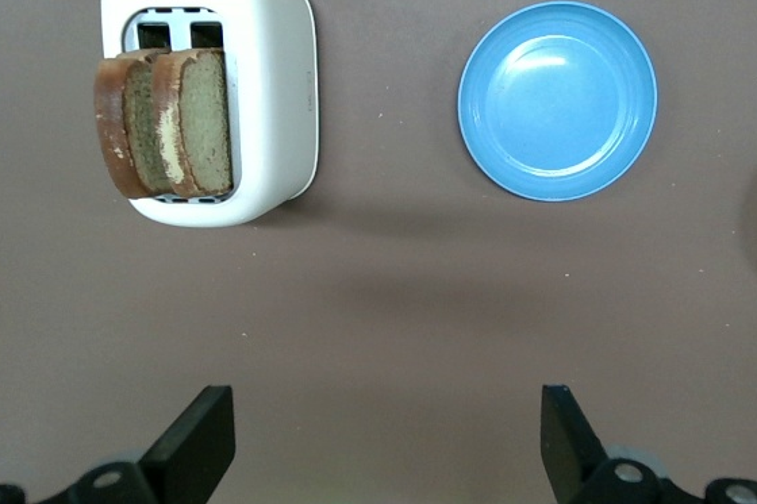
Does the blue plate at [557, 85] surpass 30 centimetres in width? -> no
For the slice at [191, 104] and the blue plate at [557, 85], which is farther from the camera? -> the blue plate
